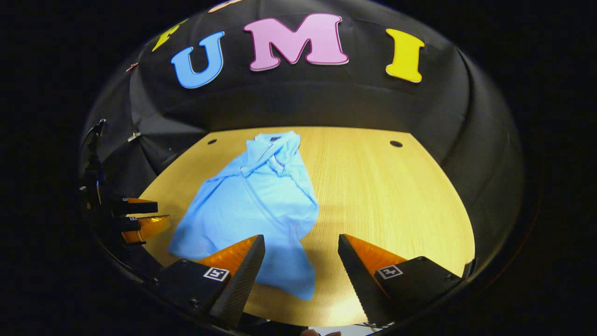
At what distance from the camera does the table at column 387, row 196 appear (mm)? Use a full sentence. The photo places the table at column 387, row 196 at a depth of 282 millimeters.
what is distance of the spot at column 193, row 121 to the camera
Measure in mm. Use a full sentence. The depth of the spot at column 193, row 121 is 628 millimeters.
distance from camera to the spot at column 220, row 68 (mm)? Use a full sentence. Looking through the camera, the spot at column 220, row 68 is about 401 millimeters away.
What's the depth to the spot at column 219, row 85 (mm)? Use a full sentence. Measured from the camera, the spot at column 219, row 85 is 475 millimeters away.
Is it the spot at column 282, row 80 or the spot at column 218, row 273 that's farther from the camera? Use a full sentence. Of the spot at column 282, row 80 and the spot at column 218, row 273, the one sitting further away is the spot at column 282, row 80.
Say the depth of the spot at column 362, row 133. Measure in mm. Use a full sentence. The spot at column 362, row 133 has a depth from the camera of 555 millimeters.
